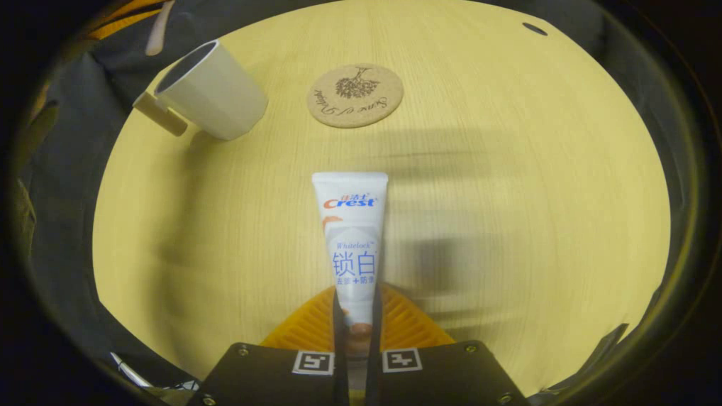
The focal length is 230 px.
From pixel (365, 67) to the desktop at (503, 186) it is 18.3 centimetres.
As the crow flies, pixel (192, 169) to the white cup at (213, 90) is 11.6 centimetres.
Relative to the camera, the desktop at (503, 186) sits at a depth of 14.6 centimetres.
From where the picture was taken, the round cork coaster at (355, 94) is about 18.6 centimetres away.
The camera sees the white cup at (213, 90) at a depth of 13.5 centimetres.
